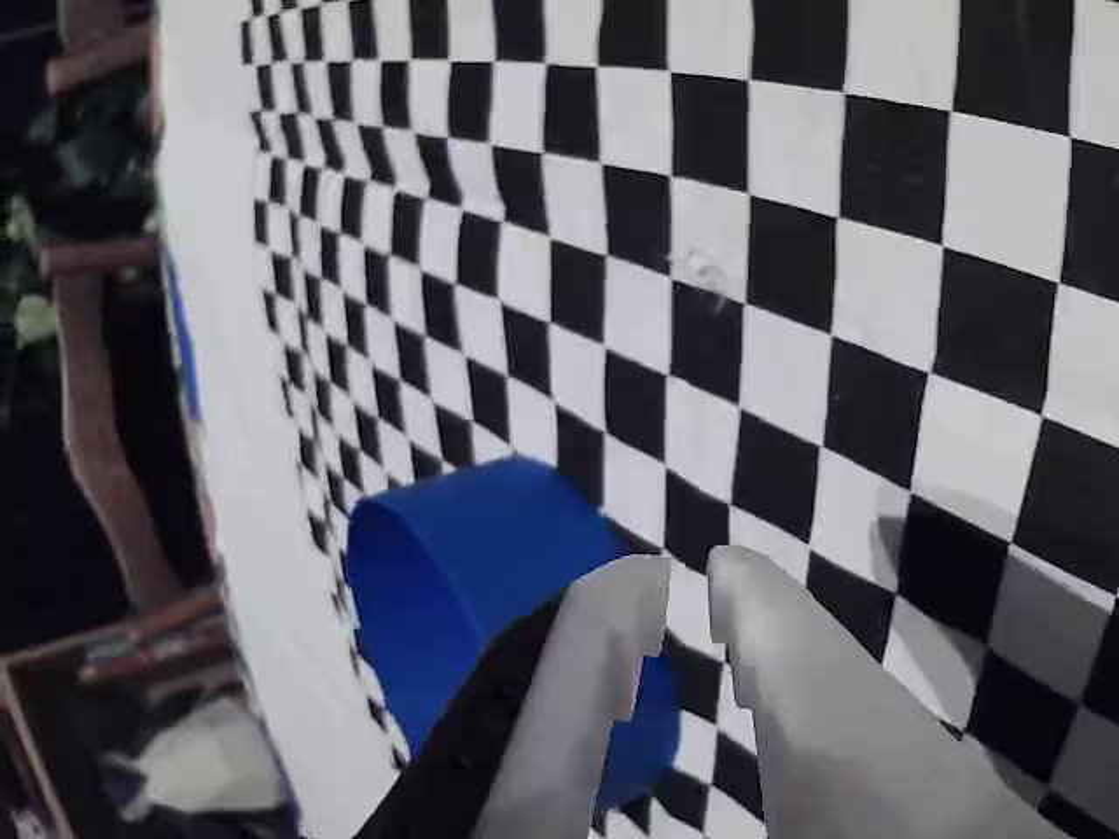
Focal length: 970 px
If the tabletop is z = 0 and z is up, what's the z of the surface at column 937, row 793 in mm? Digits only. 67
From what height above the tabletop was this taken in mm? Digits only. 119
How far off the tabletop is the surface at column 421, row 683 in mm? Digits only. 26
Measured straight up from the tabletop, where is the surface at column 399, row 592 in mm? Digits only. 23
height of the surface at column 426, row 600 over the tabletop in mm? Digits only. 16
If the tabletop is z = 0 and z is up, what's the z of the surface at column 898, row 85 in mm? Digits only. 0
